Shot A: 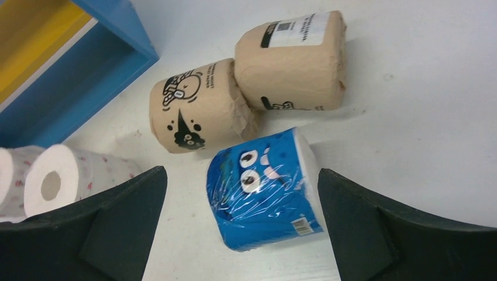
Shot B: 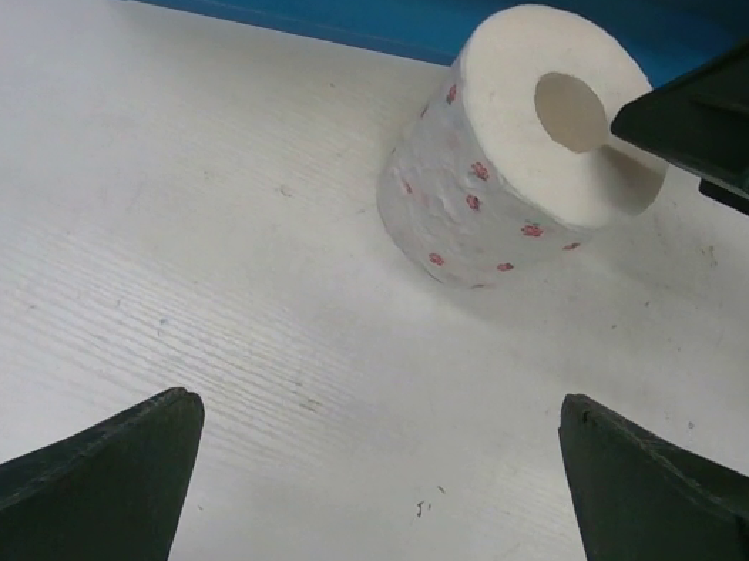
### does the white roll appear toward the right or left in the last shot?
right

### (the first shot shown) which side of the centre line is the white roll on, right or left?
left

